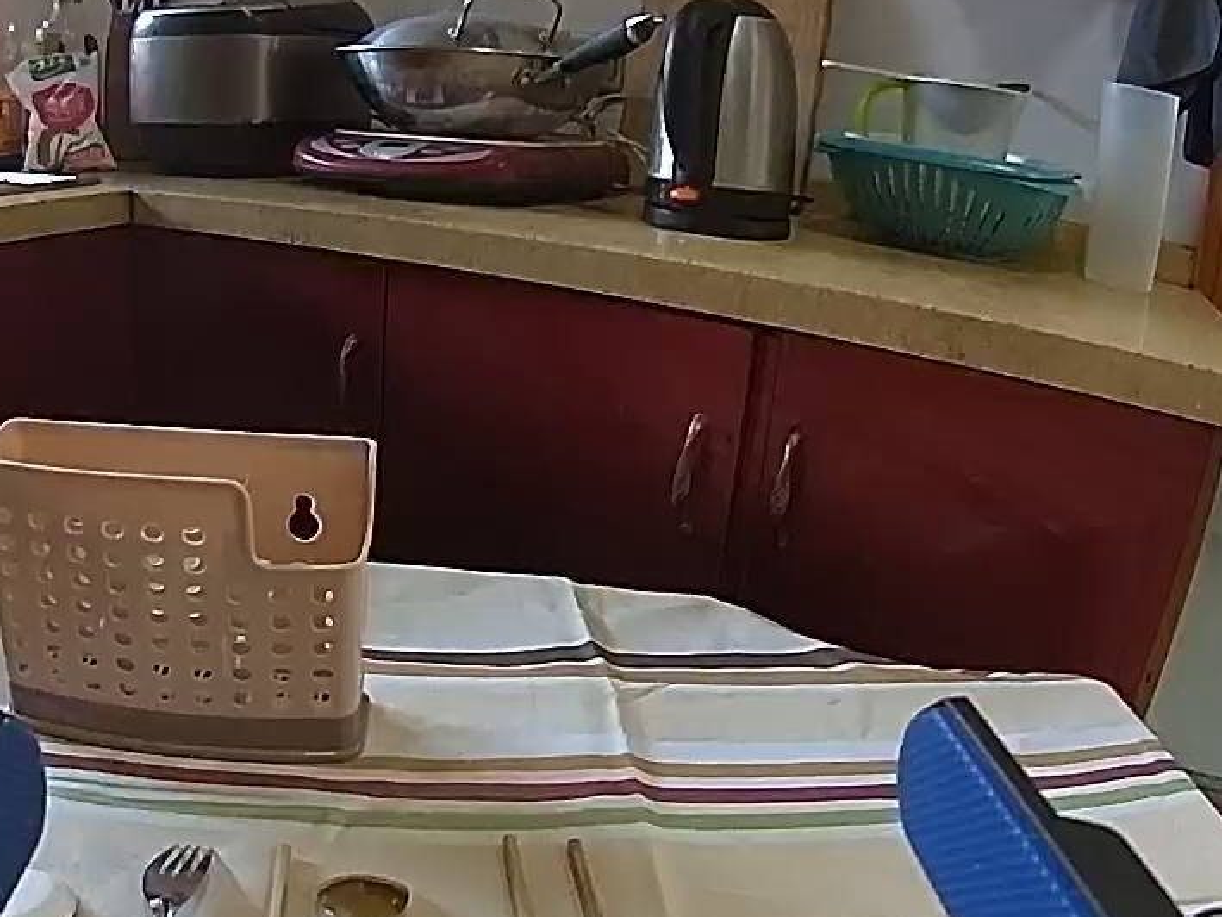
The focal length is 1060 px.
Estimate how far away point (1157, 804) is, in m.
0.456
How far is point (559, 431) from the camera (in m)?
0.927
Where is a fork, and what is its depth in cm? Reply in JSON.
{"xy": [174, 876], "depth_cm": 40.4}
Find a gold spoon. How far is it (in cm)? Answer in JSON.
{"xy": [367, 907], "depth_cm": 39.9}
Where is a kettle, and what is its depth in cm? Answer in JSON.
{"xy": [721, 114], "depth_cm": 94.2}
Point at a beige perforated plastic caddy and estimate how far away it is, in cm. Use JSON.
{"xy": [174, 581], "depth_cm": 46.5}
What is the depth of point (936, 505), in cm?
77.4
